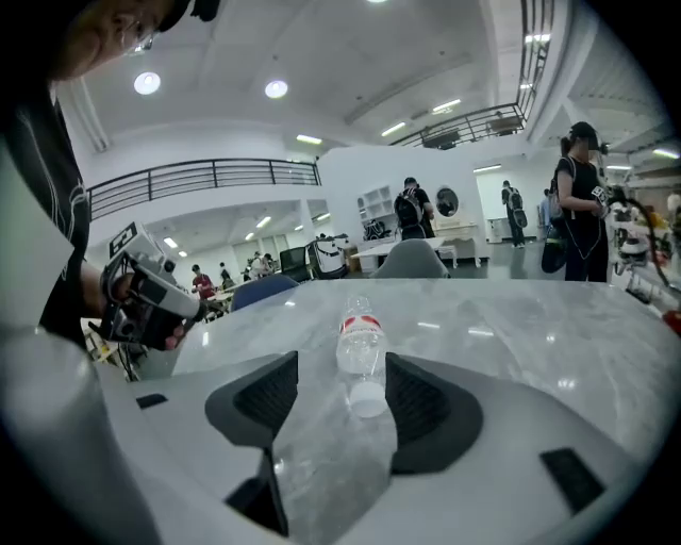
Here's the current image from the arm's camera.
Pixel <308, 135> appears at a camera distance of 443.4 cm.
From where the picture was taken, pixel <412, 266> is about 95.2 cm away.
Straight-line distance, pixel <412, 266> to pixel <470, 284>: 62.1 cm.
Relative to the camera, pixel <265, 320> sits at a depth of 45.1 cm.
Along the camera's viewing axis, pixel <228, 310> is 216.1 cm out.
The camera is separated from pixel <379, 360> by 16.5 cm.
